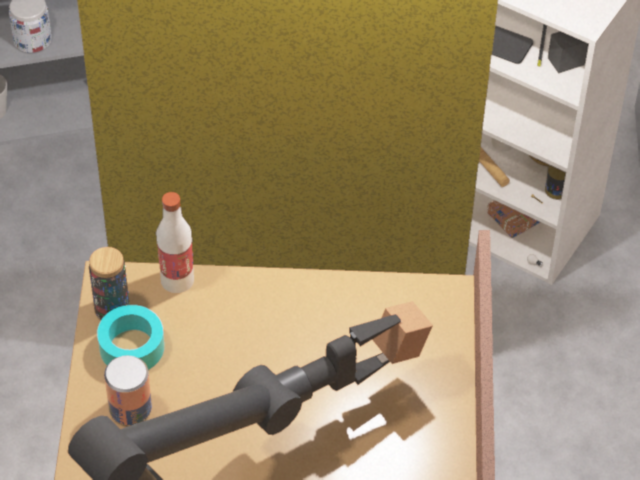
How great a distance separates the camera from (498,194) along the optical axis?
418.8 centimetres

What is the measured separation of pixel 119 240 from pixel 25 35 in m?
0.696

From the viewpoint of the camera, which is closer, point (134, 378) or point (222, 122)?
point (134, 378)

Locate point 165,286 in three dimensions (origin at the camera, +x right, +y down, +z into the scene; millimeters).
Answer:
(-278, 84, 3421)

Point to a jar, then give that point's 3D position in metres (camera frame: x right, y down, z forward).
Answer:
(108, 281), at (-0.365, 0.072, 3.280)

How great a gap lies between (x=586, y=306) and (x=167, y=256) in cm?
126.4

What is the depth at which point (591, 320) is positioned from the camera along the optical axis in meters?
4.234

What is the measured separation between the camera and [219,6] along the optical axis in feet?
10.853

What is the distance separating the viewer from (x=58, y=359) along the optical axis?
4152 mm

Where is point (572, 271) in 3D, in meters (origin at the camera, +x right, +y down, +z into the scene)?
(0.573, 0.071, 4.317)

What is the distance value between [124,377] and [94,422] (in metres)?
0.437

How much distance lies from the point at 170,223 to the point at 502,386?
1114mm

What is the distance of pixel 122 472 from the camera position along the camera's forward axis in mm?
2723

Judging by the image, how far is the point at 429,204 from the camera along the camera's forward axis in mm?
3713

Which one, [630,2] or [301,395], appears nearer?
[301,395]

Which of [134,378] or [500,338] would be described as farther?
[500,338]

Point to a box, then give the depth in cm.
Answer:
[404,333], 316.6 cm

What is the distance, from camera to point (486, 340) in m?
3.222

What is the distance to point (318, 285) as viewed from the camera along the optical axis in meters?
3.439
